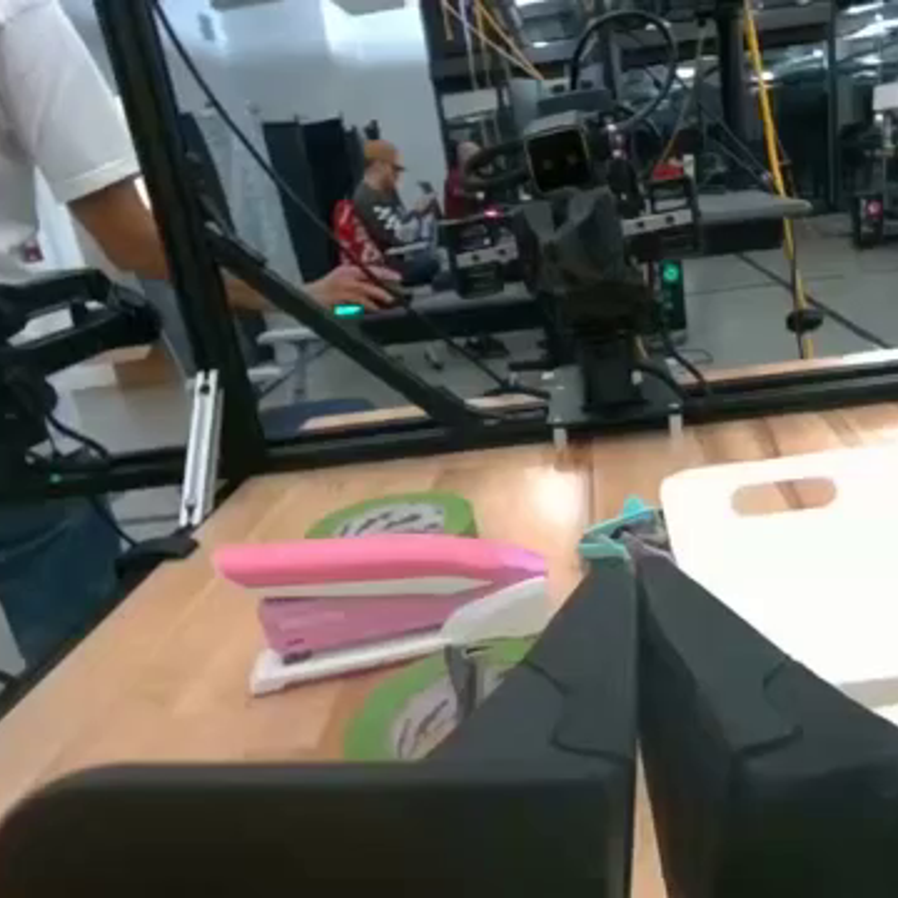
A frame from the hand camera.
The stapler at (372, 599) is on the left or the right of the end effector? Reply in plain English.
From the hand's current position, the stapler at (372, 599) is to the left.
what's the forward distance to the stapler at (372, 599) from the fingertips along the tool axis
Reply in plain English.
The approach-axis offset between the TCP and the stapler at (372, 599) is 10.9 inches.
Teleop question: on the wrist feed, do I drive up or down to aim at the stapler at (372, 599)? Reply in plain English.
In the camera picture, the vertical way to aim at the stapler at (372, 599) is down.
